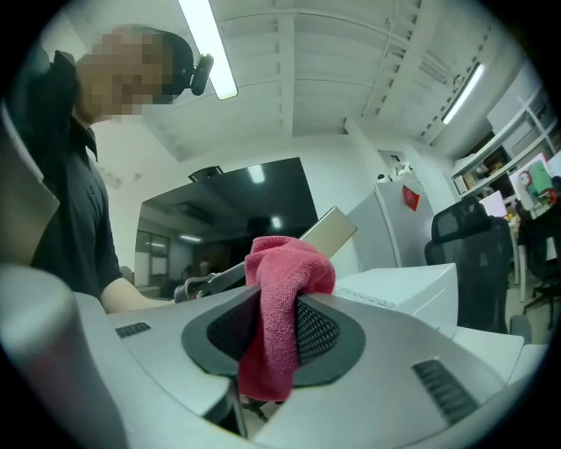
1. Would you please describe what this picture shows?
A fisheye view of an office-like room shows a pinkish-red cloth held up close in the foreground, with a person in dark clothing on the left, a large dark screen behind, and black chairs on the right.
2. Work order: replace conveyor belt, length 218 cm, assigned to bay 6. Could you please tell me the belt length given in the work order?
218 cm
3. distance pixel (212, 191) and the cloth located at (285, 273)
75.8 centimetres
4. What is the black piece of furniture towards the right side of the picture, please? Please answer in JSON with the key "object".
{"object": "office chair"}
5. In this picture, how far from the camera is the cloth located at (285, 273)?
9.4 centimetres
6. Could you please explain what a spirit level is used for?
A spirit level is used to check whether a surface is perfectly horizontal or vertical.
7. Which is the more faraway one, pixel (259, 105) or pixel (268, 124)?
pixel (268, 124)
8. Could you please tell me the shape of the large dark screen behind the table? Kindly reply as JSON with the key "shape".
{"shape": "rectangular"}
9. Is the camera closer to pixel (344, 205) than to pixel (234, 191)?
no
